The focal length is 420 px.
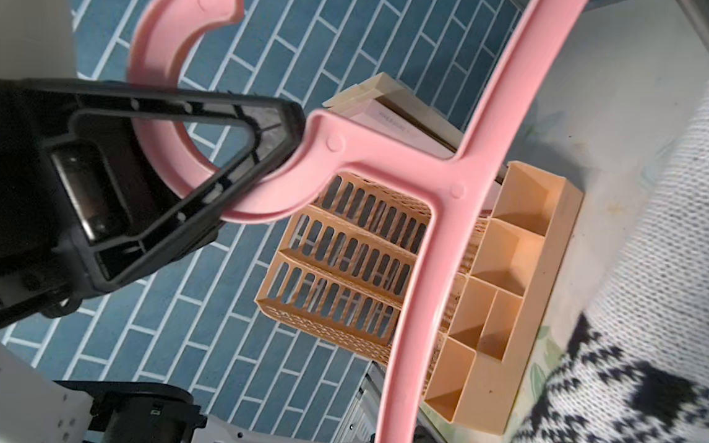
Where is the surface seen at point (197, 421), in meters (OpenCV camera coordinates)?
(-0.144, 0.176, 0.423)

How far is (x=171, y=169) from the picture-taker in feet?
0.51

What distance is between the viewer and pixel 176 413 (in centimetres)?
41.8

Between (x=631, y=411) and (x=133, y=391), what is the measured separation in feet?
1.35

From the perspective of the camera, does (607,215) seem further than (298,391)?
No

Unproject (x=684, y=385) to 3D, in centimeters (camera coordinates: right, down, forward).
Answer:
(13.1, 6.1, 14.6)

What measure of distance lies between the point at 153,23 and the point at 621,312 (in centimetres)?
20.0

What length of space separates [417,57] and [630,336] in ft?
2.23

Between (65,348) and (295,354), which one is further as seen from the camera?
(295,354)

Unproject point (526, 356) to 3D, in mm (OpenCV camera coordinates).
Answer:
(226, 164, 512)

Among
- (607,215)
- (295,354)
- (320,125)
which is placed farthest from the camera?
(295,354)

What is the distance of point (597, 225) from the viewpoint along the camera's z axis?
498 millimetres

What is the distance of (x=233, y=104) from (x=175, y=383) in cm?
69.1

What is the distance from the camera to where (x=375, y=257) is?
76.4cm

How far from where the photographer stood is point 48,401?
1.219 ft

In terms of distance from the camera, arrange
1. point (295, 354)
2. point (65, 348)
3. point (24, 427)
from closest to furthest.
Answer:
point (24, 427) → point (65, 348) → point (295, 354)

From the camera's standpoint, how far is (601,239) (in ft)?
1.60

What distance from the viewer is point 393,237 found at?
78.2 centimetres

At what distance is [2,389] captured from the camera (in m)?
0.35

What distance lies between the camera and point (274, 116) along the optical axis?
0.442 feet

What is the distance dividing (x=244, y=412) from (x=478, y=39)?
0.78m

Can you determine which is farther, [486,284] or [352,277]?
[352,277]

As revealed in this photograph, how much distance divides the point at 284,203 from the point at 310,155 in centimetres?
1.9
